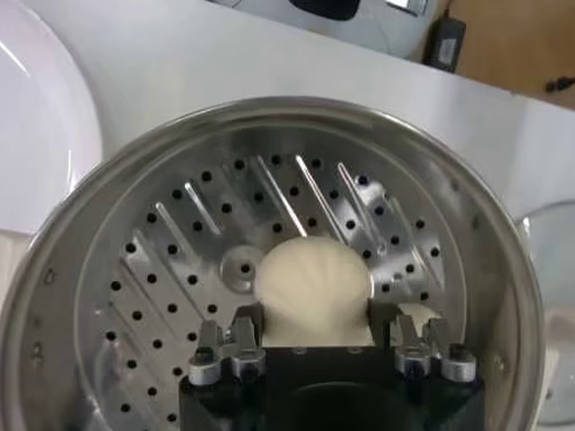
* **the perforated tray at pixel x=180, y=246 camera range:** 0.26 m
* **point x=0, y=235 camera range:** 0.21 m
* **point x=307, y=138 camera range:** 0.26 m
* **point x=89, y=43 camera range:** 0.38 m
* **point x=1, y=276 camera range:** 0.20 m
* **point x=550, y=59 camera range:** 1.20 m
